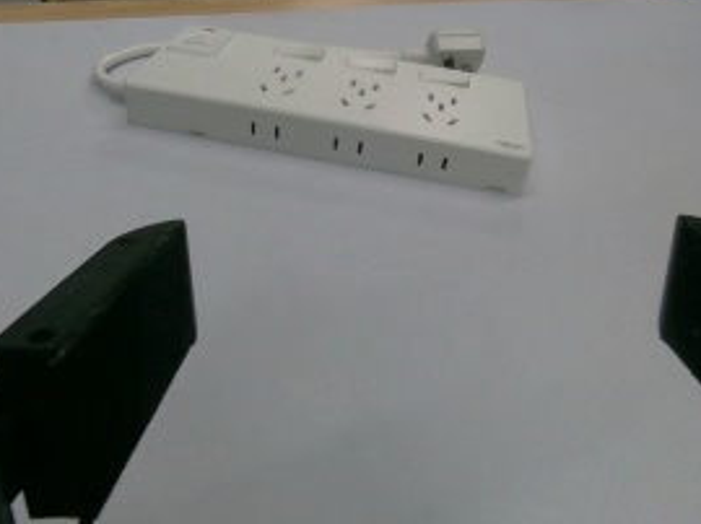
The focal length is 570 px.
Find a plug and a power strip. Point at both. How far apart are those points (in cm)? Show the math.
Plug: at (458, 45), depth ≈ 35.8 cm
Power strip: at (328, 112), depth ≈ 28.9 cm
Difference in the image plane ≈ 9.6 cm
Depth difference = 35.8 - 28.9 = 6.9 cm
Distance = √(difference in the image plane² + depth difference²) = √(9.6² + 6.9²) = 11.8 cm
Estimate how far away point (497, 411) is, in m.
0.195
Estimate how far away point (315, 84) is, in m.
0.311
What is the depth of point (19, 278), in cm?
21.7
